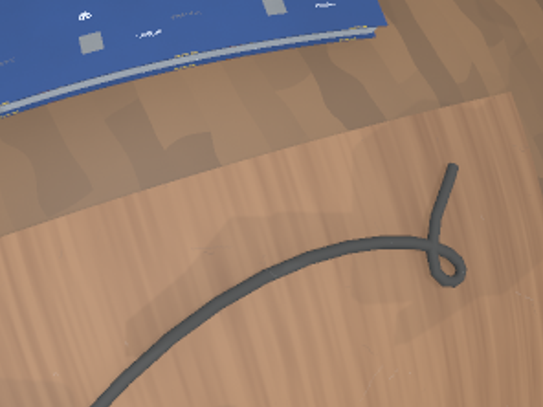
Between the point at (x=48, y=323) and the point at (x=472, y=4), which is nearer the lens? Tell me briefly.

the point at (x=48, y=323)

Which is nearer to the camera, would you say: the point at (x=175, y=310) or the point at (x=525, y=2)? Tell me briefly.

Going with the point at (x=175, y=310).

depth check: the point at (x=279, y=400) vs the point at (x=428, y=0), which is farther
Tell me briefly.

The farther one is the point at (x=428, y=0).

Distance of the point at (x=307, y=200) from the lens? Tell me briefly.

Roughly 169 mm.

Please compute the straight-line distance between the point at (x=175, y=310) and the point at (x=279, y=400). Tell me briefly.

Best guess: 54 mm.

